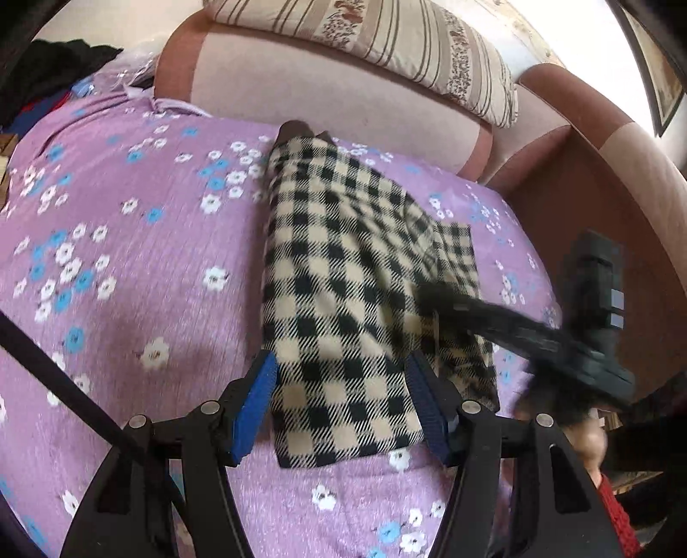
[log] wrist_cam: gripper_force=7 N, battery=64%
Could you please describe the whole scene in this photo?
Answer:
A black-and-cream checked cloth item lies on a purple sheet patterned with white and blue flowers. A striped cushion rests along a padded beige and brown backrest behind it, and dark fabric is piled at the upper left. Black gripper jaws with blue pads reach in from the bottom, and a blurry black device is on the right near a hand and a red sleeve.
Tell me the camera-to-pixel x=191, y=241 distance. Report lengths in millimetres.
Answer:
225
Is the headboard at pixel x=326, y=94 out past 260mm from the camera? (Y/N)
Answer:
Y
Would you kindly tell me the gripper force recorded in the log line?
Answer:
The recorded gripper force is 7 N.
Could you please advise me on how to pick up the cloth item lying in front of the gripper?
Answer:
Pinch a fold of the fabric gently and lift it slowly so that it doesn't snag or drag the sheet beneath it.
